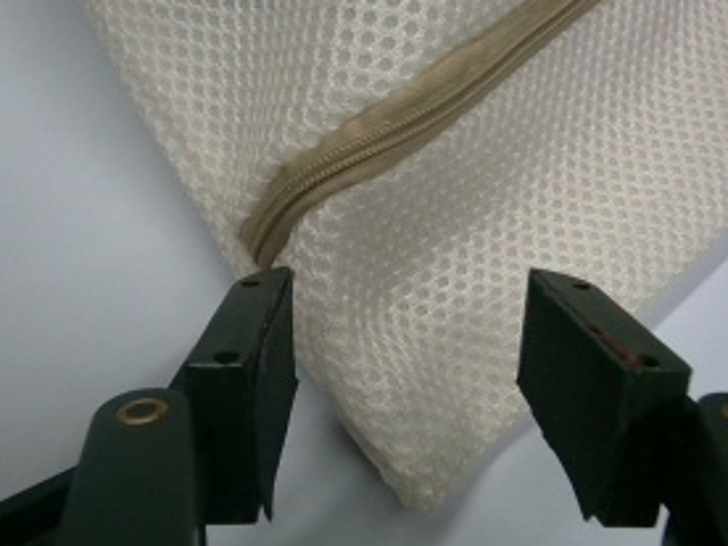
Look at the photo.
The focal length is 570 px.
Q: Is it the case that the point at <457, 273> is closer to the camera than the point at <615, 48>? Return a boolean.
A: true
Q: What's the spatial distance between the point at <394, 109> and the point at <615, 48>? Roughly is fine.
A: 9cm
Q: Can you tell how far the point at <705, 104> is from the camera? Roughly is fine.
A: 18cm
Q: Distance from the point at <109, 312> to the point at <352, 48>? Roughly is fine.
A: 8cm
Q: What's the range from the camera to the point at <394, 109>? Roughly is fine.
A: 13cm
